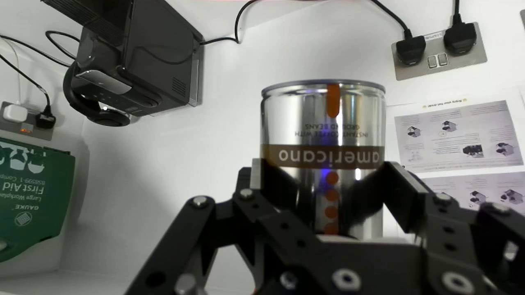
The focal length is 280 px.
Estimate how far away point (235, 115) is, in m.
0.73
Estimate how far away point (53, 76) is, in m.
0.97
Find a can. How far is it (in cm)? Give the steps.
Pixel: (321, 114)
Opposite edges: (261, 157), (383, 159)
Span in the image = √((383 - 261)² + (159 - 157)²) = 122 px
True span ≈ 6.6 cm
Depth = focal length × true span / span in the image = 280 × 6.6 / 122 = 15.1 cm
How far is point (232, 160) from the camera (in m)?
0.70
